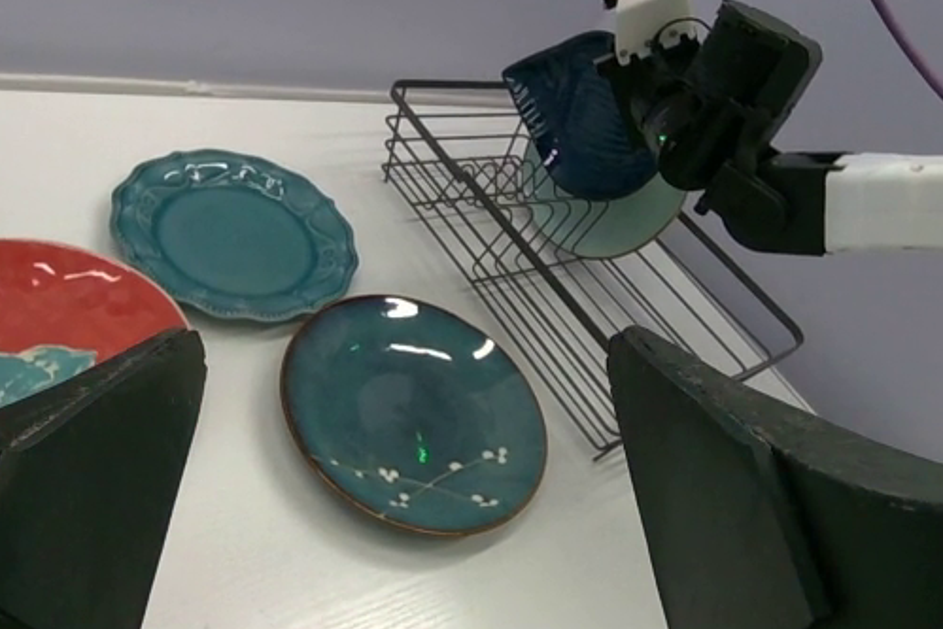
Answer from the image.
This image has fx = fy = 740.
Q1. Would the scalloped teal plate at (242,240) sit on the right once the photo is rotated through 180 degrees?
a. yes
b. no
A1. a

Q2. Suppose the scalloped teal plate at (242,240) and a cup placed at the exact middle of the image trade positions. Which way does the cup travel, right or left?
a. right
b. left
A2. b

